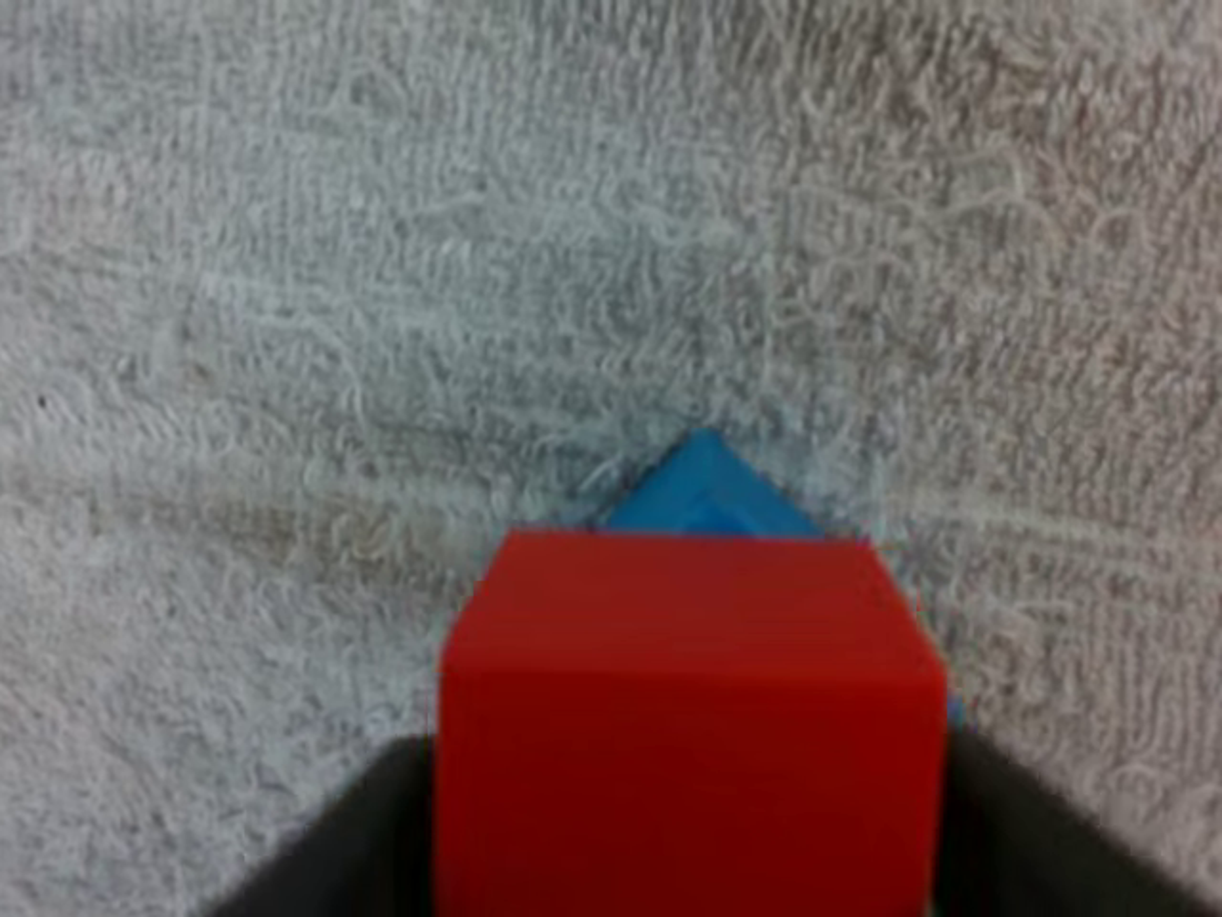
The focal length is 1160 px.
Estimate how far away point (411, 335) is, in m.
0.156
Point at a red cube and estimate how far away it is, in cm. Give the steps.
Location: (694, 725)
Endpoints: (440, 724), (946, 724)
Apparent size = 946 − 440 = 506 px
True size ≈ 3.8 cm
Distance from the camera = focal length × true size / apparent size = 1160 × 3.8 / 506 = 8.7 cm
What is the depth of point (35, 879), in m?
0.184
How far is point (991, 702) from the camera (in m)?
0.169
